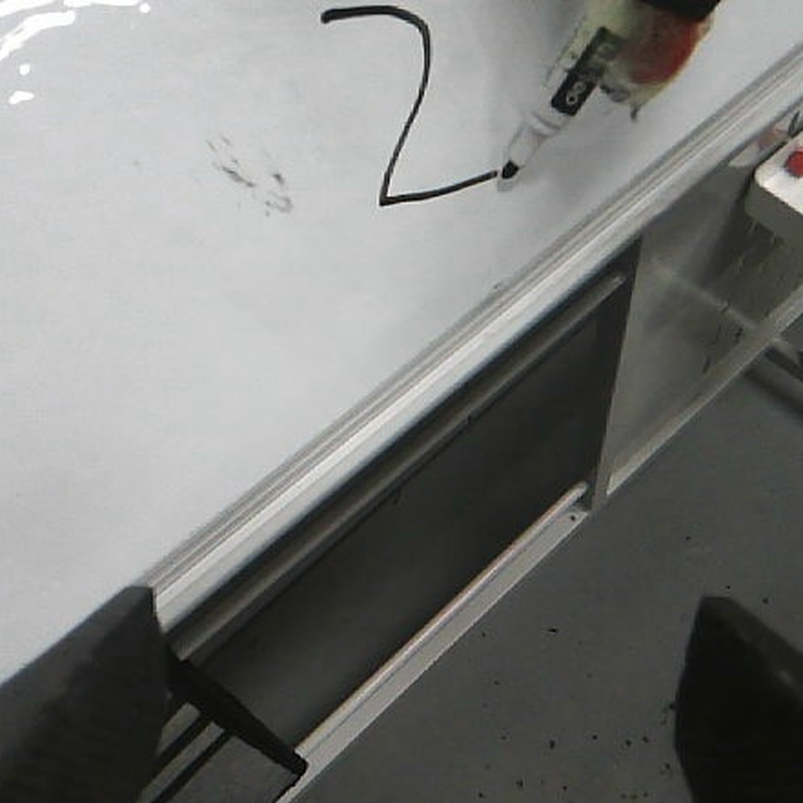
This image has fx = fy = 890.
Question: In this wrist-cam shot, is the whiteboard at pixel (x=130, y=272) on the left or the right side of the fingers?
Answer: Left.

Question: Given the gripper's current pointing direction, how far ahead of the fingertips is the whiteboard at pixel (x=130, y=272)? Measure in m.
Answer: Roughly 0.154m ahead of the tips.

